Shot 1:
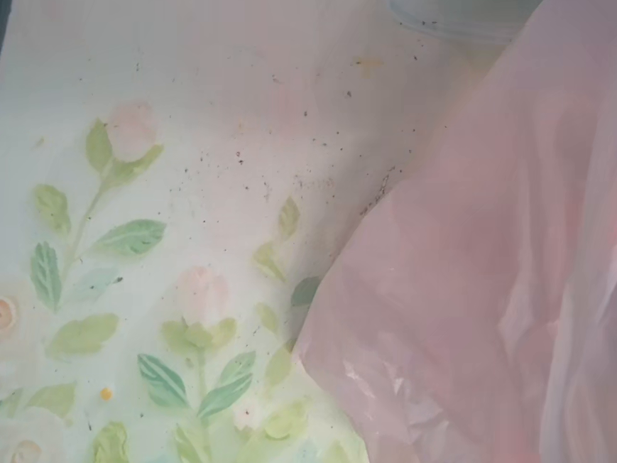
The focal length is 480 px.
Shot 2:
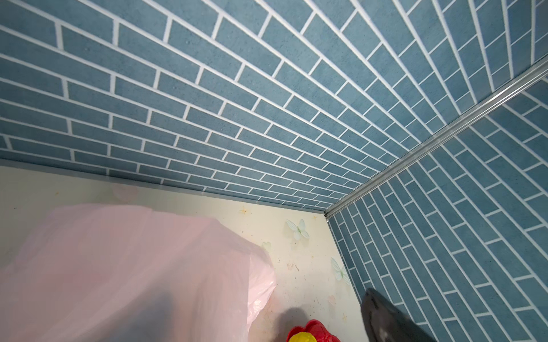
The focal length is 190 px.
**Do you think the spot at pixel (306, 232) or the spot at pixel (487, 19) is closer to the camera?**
The spot at pixel (487, 19)

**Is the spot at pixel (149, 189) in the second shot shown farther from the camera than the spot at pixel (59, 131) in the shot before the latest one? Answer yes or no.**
Yes

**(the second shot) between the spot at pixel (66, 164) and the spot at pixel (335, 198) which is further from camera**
The spot at pixel (335, 198)

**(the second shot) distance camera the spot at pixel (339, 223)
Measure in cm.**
95.8 cm

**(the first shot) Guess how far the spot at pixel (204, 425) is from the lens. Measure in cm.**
36.2 cm

